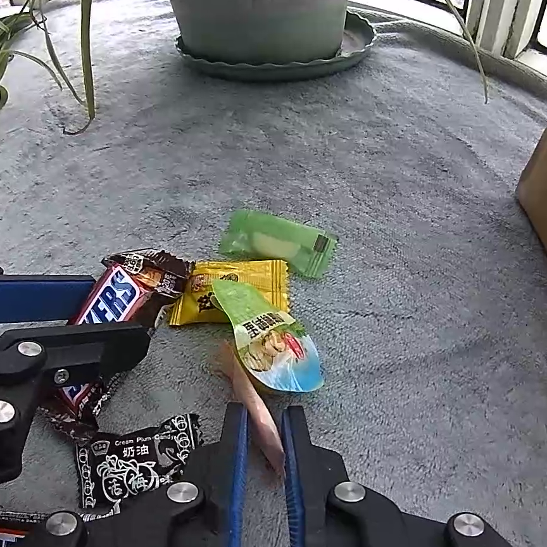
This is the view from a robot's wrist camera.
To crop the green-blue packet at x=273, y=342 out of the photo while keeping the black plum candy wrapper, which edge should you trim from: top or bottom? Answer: Top
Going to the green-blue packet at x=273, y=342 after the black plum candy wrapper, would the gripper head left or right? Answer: Right
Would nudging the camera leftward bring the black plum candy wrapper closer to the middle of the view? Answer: Yes
